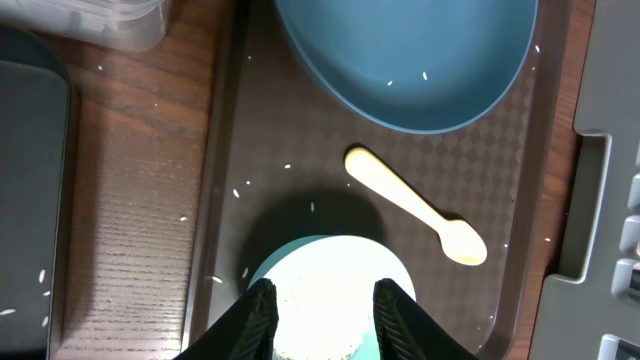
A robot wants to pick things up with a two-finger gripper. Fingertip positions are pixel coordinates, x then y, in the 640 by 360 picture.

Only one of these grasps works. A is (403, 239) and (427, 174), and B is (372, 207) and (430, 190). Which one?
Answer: A

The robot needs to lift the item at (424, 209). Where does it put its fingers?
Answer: [[406, 228], [429, 191]]

